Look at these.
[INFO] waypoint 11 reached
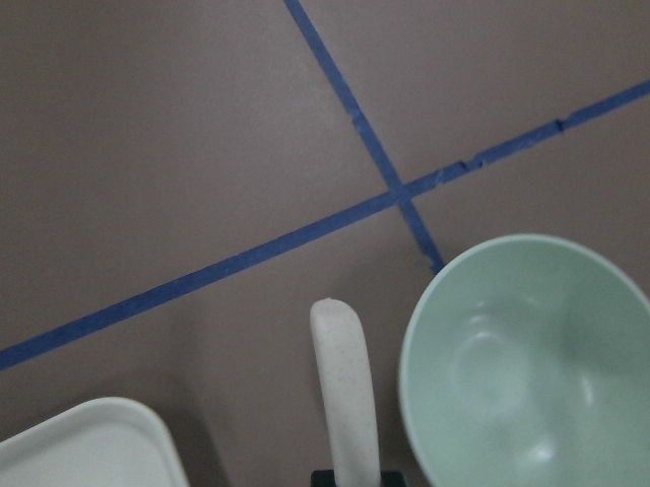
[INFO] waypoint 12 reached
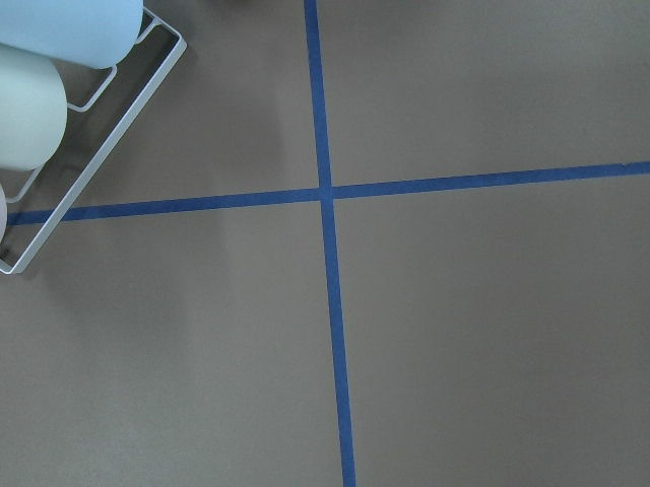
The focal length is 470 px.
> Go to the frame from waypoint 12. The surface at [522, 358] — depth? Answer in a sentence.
The surface at [522, 358] has a depth from the camera of 0.375 meters.
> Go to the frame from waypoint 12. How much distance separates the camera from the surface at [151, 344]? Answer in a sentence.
The depth at the surface at [151, 344] is 0.375 meters.
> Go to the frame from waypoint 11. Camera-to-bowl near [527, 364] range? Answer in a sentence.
The bowl near [527, 364] sits 0.280 meters from the camera.
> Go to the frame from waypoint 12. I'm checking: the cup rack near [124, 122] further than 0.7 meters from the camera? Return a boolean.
false
